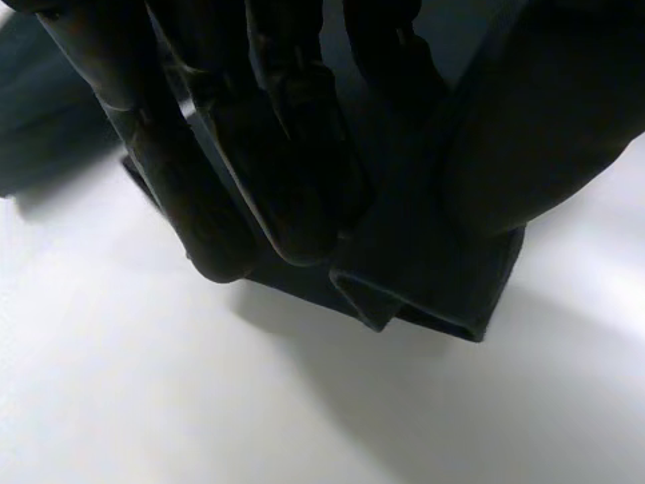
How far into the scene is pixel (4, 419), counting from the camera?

about 251 mm

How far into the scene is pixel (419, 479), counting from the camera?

about 168 mm

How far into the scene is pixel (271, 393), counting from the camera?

about 203 mm

